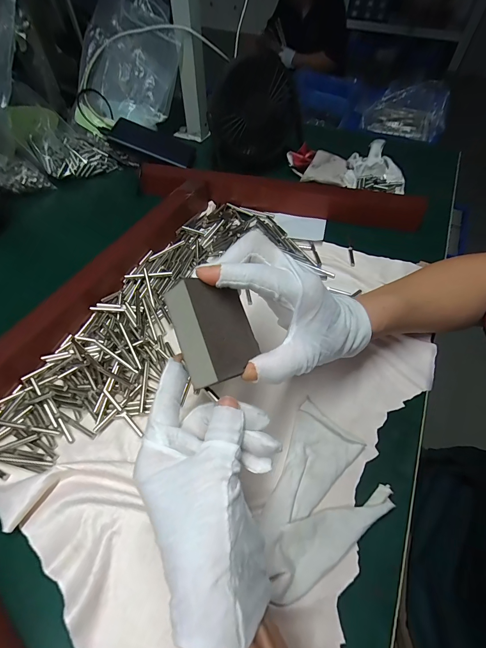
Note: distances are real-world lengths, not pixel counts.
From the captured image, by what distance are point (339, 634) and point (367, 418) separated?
14.6cm

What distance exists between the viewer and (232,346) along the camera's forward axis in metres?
0.202

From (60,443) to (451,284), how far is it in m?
0.375

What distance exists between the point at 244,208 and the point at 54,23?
469 mm

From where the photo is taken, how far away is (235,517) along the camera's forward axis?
0.503 ft

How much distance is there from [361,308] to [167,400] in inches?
6.49

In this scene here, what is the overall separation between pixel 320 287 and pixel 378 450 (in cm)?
15.2

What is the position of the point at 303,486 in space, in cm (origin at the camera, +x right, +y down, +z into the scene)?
(4.7, 12.7, 24.1)

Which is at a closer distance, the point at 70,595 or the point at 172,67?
the point at 70,595

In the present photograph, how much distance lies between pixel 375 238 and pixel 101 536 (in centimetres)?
44.5

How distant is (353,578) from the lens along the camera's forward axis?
21.2cm

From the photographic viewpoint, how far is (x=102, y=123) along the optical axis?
0.488m

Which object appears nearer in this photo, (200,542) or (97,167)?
(200,542)

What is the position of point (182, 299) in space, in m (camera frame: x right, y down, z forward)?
(-0.038, -0.015, 0.196)

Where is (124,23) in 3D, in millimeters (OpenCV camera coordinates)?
(-177, -448, 461)

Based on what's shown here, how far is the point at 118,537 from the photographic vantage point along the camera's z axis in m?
0.229

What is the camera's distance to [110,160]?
0.504 meters

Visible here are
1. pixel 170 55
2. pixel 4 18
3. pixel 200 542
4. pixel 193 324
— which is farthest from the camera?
pixel 170 55

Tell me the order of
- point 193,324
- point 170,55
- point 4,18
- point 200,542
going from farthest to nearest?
point 170,55, point 4,18, point 193,324, point 200,542

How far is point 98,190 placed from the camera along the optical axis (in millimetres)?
502

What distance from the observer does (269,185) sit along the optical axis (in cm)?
41.5

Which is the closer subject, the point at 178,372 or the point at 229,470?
the point at 229,470

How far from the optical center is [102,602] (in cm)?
20.6
